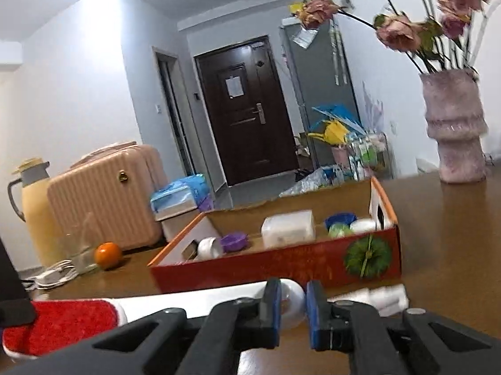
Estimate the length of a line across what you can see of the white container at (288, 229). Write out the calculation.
Physical size ≈ 8.8 cm
Edges: (261, 233), (314, 225)
Size in the image = sqrt((314 - 261)^2 + (233 - 225)^2) = 54 px
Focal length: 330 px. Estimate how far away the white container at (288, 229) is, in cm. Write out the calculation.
Depth = focal length * physical size / size in the image = 330 * 8.8 / 54 = 53.8 cm
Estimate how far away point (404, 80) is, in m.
1.521
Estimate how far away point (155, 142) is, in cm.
303.5
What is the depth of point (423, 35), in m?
0.530
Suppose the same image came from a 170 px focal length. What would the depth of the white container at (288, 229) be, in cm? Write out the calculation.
Depth = focal length * physical size / size in the image = 170 * 8.8 / 54 = 27.7 cm
